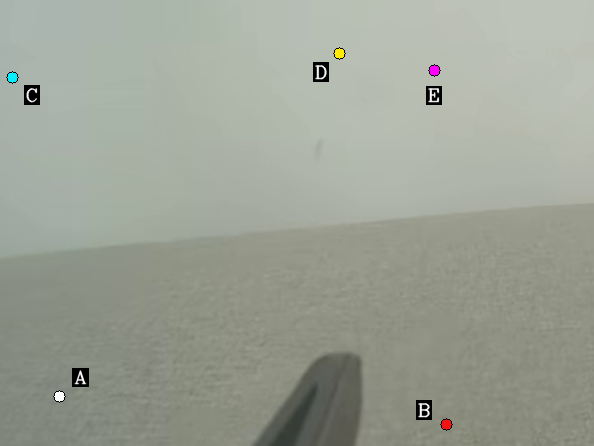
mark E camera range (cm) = 59.6
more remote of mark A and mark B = mark A
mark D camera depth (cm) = 60.9
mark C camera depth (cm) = 67.1
